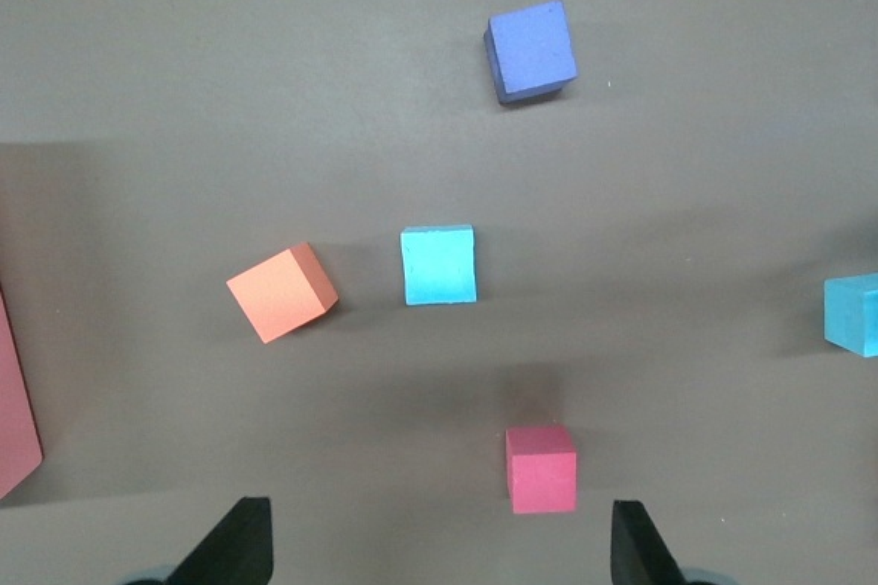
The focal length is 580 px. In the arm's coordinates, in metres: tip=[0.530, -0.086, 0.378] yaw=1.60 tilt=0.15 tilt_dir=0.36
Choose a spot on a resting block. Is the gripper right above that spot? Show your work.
Resting block: at (283, 292)
Going straight down, the gripper lands at: (448, 282)
Offset right in the picture ≈ -0.134 m
Offset up in the picture ≈ -0.002 m
Picture right, in the arm's axes = (cos(yaw), sin(yaw)) = (cos(1.60), sin(1.60)) = (-0.029, 1.000)
Picture up, in the arm's axes = (-sin(yaw), cos(yaw)) = (-1.000, -0.029)
Move = offset right × picture right + offset up × picture up = -0.134 × (-0.029, 1.000) + (-0.002) × (-1.000, -0.029) = (0.006, -0.134) m
New position = tip + move = (0.530, -0.086) + (0.006, -0.134) = (0.536, -0.220) m
Length of the move = √(0.006² + (-0.134)²) = 0.134 m
Lined up (within 0.02 m)? 0.134 ≥ 0.02, so no
